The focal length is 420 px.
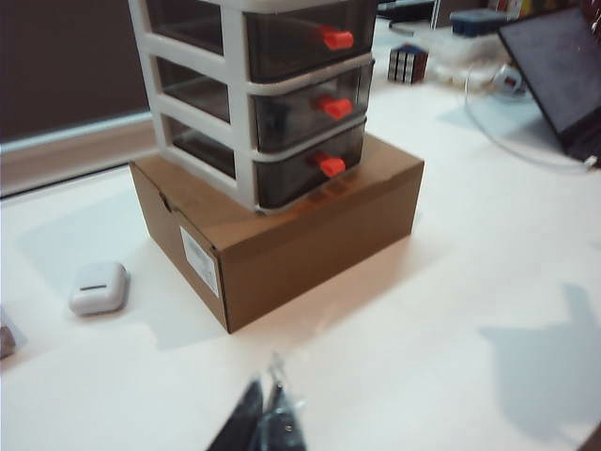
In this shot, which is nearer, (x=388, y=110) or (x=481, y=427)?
(x=481, y=427)

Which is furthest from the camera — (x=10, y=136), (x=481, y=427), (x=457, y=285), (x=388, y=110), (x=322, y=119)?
(x=388, y=110)

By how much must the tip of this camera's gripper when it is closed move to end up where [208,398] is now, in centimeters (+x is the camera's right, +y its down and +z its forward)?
(-6.4, 8.9, 22.1)

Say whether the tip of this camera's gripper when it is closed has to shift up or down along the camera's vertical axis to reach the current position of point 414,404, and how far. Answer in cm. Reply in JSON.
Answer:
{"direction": "down", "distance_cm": 9.2}

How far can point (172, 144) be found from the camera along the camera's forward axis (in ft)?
1.334

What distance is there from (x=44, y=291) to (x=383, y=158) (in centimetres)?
35.0

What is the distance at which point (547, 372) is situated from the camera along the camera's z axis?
13.28 inches

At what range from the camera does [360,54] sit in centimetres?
35.2

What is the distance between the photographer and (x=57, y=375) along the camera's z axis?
33.0cm

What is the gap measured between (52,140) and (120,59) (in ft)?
0.514

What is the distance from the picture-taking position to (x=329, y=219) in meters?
0.379

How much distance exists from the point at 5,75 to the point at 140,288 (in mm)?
403

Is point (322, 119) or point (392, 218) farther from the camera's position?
point (392, 218)

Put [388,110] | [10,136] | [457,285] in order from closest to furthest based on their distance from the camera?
[457,285] → [10,136] → [388,110]

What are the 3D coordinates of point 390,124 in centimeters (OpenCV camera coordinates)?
(13.7, -17.2, 71.7)

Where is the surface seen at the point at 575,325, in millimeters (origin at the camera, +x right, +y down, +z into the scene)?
(234, 87, 376)

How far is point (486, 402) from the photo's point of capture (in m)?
0.316

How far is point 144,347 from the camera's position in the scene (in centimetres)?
35.1

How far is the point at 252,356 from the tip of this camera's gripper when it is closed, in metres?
0.262

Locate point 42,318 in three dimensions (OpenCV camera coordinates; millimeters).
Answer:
(-232, 81, 374)

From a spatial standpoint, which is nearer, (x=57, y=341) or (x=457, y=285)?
(x=57, y=341)

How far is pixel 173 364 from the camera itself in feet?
1.113

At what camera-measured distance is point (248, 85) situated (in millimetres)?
290

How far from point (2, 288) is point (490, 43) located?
904 millimetres

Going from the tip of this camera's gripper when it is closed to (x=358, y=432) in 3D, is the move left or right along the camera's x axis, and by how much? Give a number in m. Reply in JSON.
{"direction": "right", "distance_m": 0.044}

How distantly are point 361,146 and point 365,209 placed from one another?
0.061 m

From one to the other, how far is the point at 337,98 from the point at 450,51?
24.52 inches
